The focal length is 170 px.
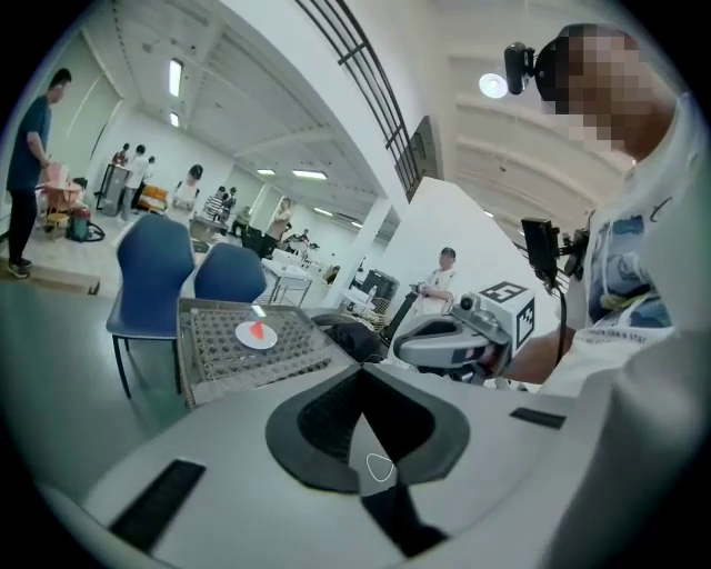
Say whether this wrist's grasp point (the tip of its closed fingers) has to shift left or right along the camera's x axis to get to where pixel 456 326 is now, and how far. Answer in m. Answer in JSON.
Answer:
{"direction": "right", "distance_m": 0.119}

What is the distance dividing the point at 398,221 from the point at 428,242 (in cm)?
97.7

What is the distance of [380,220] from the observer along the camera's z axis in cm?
297.1

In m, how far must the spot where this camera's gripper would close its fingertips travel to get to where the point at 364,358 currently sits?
0.938

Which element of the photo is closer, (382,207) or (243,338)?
(243,338)

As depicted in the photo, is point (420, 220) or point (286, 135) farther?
point (420, 220)

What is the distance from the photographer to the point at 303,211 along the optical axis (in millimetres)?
5960

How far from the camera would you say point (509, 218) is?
533.0 centimetres

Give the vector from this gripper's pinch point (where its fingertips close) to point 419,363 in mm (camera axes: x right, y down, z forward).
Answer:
(57, 33, 52)

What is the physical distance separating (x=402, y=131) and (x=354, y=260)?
255.3 centimetres

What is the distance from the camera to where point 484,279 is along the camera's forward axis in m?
2.753

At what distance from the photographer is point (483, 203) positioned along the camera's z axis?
5730 millimetres

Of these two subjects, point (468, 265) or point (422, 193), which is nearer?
point (468, 265)

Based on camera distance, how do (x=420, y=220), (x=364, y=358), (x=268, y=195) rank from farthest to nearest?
(x=268, y=195), (x=420, y=220), (x=364, y=358)

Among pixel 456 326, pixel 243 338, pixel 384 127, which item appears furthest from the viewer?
pixel 384 127

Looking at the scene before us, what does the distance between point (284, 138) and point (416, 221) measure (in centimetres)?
306.7

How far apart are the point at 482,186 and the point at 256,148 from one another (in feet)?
24.185

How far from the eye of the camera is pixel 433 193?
3.294m

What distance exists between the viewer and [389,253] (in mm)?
3528

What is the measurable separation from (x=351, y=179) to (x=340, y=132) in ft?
5.705

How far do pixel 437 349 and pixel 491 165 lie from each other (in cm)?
681.6

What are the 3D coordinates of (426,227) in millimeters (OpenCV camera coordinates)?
(1427, -1152, 3282)

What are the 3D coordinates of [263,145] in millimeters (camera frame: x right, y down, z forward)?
(-2053, -3013, 2793)

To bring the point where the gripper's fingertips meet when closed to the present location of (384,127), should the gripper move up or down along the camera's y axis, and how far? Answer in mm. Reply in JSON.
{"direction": "up", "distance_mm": 2457}

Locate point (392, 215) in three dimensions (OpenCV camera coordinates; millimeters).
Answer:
(774, -1490, 3533)

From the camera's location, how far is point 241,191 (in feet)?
15.225

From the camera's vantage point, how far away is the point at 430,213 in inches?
128.96
